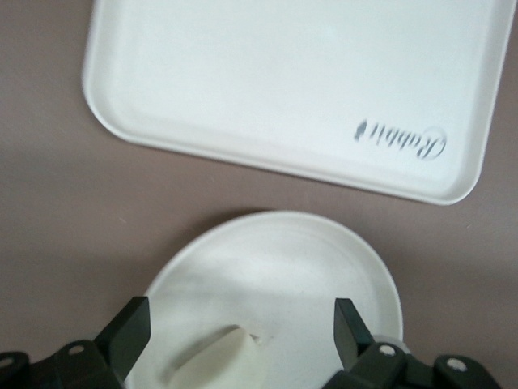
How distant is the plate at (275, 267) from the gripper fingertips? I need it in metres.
about 0.084m
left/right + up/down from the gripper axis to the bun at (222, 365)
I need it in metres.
left by 0.017m, down by 0.062m
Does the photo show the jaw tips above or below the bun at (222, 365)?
above
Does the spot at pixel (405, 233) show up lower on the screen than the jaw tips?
no
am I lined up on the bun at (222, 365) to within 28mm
no
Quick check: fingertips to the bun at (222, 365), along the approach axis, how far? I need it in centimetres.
about 5.4cm
